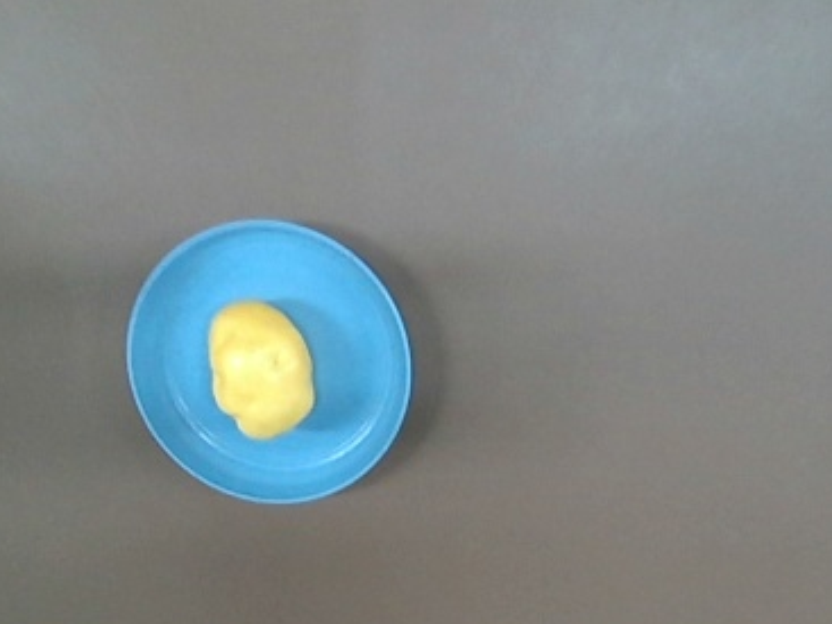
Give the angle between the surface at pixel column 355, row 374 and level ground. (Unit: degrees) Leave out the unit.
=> 5
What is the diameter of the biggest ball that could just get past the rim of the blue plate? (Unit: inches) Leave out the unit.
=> 7.2
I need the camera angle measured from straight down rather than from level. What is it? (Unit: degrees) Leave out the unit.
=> 13
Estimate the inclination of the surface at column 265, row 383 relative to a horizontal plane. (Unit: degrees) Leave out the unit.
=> 10
